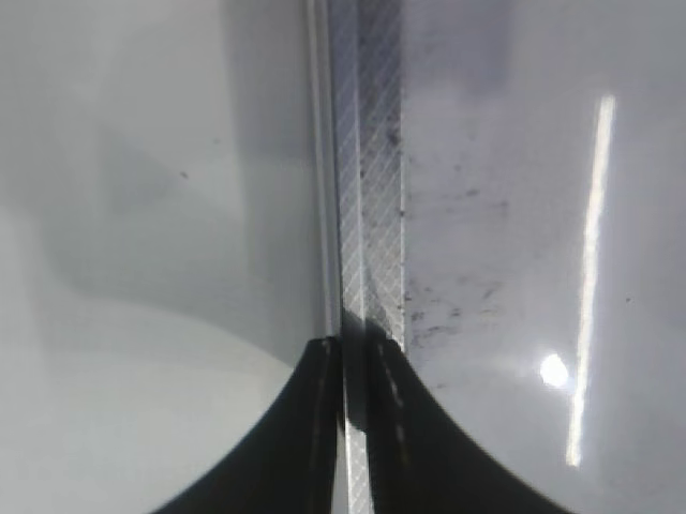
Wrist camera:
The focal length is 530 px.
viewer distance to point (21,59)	8.8 centimetres.
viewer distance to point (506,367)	13.0 centimetres.
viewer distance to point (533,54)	10.7 centimetres.
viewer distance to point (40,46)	8.8 centimetres.
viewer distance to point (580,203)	12.1 centimetres.
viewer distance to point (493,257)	11.9 centimetres.
